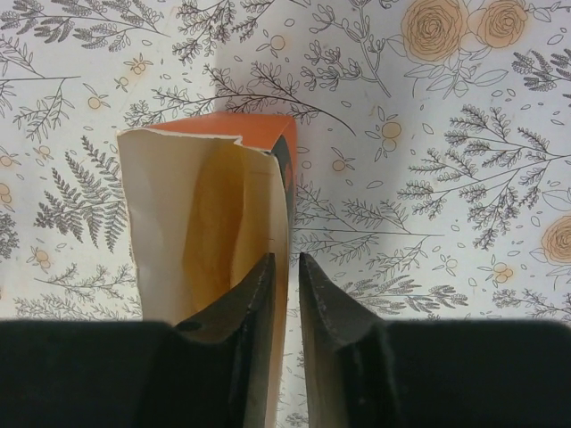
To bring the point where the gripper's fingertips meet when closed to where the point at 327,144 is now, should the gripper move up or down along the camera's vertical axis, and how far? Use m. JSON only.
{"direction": "up", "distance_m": 0.071}

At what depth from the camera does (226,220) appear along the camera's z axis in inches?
7.81

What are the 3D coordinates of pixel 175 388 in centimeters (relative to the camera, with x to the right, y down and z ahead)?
(-1.1, 1.7, 3.5)

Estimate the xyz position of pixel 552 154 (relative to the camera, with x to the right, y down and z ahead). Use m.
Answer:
(0.179, -0.043, 0.235)

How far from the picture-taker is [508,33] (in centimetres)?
21.3

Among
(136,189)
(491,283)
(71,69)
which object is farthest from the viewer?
(491,283)

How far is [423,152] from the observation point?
0.240 meters

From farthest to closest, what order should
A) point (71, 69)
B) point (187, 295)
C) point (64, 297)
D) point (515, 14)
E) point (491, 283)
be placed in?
point (64, 297) → point (491, 283) → point (71, 69) → point (515, 14) → point (187, 295)

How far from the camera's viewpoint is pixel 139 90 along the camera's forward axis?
239mm

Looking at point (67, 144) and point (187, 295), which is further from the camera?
point (67, 144)

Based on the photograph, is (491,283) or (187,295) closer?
(187,295)

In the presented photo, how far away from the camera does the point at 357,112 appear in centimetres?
23.4

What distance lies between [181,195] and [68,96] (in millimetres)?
150

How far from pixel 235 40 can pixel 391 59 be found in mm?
100

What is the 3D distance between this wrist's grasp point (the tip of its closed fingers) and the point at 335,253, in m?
0.127

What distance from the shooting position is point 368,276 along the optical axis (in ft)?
0.902

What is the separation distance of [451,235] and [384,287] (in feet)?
0.211

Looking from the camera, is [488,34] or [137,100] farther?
[137,100]

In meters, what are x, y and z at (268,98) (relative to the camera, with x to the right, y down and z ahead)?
(-0.014, -0.080, 0.235)

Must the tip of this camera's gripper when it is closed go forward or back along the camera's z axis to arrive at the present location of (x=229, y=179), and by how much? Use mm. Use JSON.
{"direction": "forward", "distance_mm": 50}

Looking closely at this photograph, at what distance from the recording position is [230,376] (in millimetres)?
53

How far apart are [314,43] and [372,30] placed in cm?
3.7

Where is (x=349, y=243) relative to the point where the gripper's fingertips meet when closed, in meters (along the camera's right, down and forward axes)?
(0.048, 0.000, 0.117)

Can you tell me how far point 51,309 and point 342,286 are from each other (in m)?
0.256

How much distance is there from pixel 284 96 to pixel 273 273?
0.139m

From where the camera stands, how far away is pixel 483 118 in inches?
9.05

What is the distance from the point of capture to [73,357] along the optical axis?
31 mm
